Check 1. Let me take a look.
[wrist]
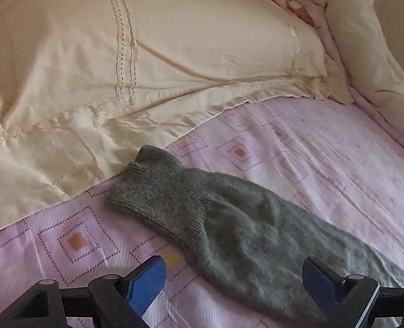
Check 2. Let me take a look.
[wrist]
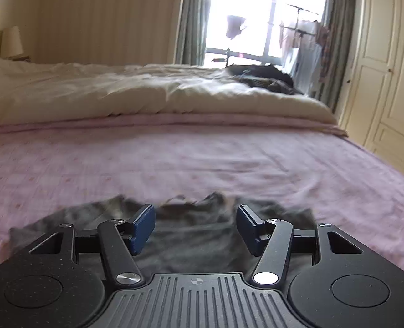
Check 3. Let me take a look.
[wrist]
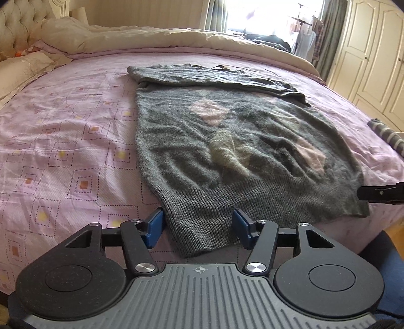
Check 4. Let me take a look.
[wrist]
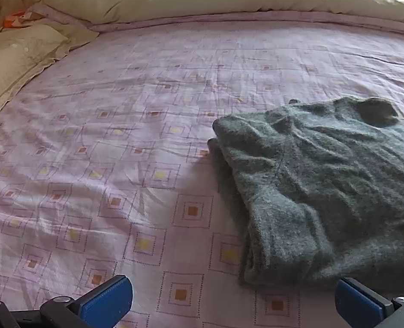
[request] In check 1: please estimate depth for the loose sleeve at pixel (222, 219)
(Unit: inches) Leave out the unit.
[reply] 7.6
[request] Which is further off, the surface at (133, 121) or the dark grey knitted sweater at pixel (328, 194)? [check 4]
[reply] surface at (133, 121)
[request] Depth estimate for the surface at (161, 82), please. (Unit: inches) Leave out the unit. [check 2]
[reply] 29.2
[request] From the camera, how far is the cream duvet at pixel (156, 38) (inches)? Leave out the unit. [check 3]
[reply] 27.2
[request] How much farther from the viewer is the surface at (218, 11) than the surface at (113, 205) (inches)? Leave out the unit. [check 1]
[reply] 5.5
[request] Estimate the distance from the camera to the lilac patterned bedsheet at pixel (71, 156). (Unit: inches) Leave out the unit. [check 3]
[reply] 7.2
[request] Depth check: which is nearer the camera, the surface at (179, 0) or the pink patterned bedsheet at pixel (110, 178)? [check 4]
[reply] pink patterned bedsheet at pixel (110, 178)
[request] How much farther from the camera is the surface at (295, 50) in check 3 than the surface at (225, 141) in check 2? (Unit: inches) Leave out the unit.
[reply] 49.6
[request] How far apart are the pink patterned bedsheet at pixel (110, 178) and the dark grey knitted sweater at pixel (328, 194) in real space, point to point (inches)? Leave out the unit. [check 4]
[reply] 9.3
